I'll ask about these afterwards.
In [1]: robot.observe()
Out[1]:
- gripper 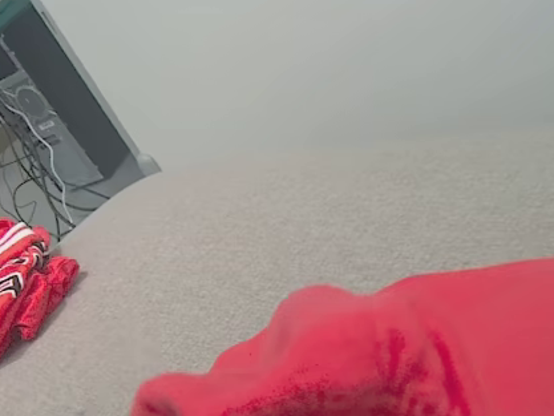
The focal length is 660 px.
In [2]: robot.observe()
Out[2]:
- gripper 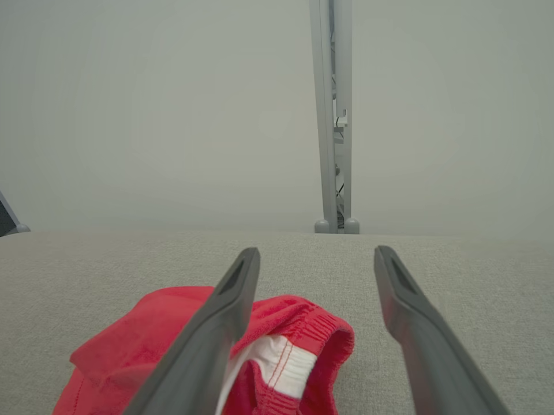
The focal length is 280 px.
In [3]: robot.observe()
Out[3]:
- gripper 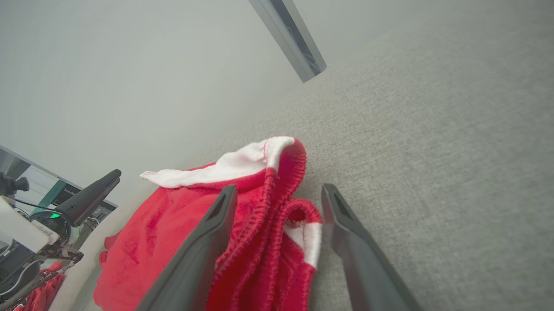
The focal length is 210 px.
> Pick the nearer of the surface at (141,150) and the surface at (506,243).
surface at (506,243)
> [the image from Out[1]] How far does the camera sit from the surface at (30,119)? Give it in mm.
1716
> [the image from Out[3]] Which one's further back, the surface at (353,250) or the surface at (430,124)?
surface at (430,124)
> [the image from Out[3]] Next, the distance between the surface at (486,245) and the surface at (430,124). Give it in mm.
65
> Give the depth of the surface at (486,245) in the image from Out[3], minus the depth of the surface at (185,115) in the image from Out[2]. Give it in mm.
-624
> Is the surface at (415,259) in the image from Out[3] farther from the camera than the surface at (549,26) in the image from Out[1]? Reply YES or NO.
NO
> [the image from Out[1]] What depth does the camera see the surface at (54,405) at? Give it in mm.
419
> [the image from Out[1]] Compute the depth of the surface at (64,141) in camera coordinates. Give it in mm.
1780
